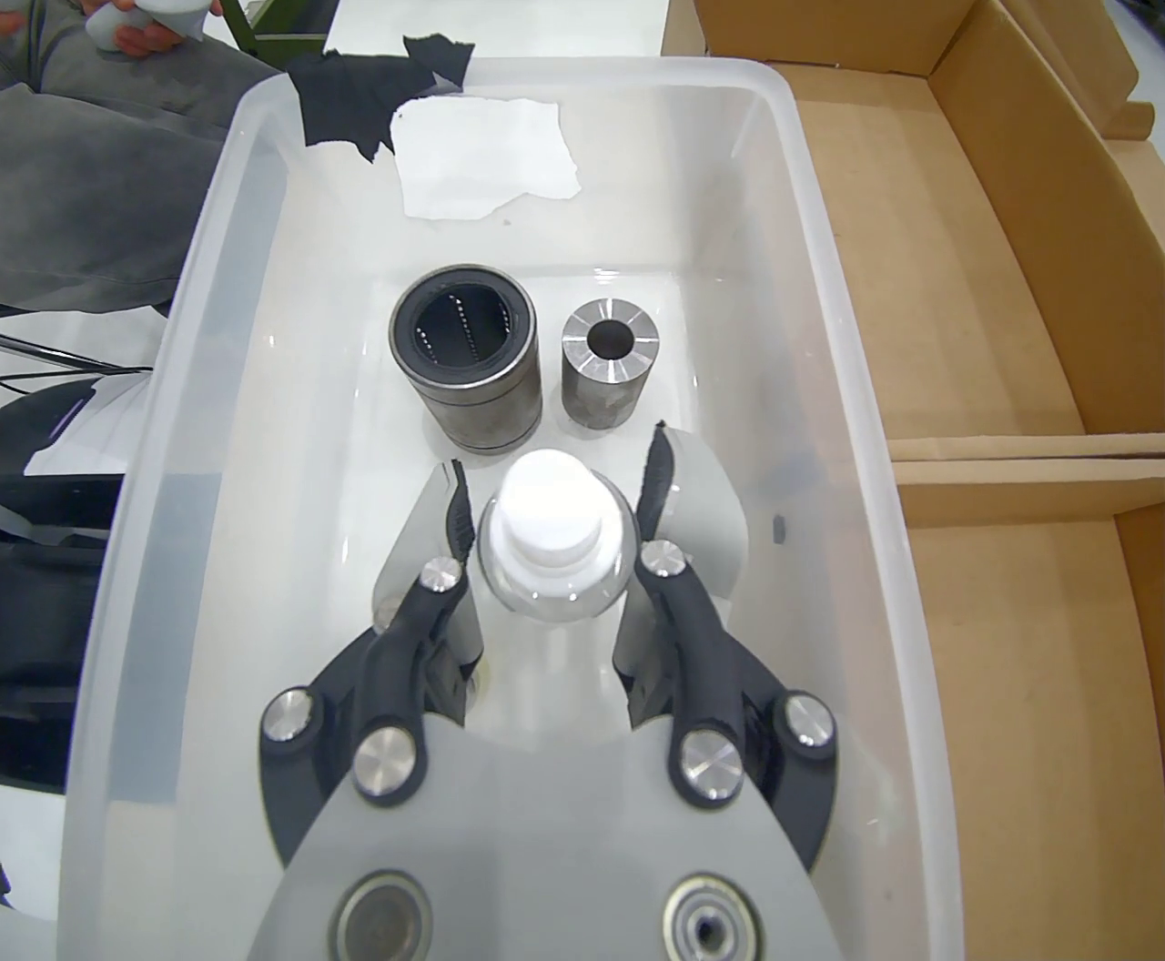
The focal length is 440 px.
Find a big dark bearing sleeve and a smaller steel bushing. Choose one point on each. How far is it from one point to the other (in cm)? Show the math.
Big dark bearing sleeve: at (469, 372), depth ~ 14.5 cm
Smaller steel bushing: at (603, 372), depth ~ 16.5 cm
Offset across the image ~ 4.6 cm
Depth offset = 16.5 - 14.5 = 2.0 cm
Straight-line distance = sqrt(offset across the image**2 + depth offset**2) = sqrt(4.6**2 + 2.0**2) = 5.0 cm
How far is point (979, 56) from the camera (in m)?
0.248
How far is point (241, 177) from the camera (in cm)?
13.8
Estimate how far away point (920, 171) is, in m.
0.261
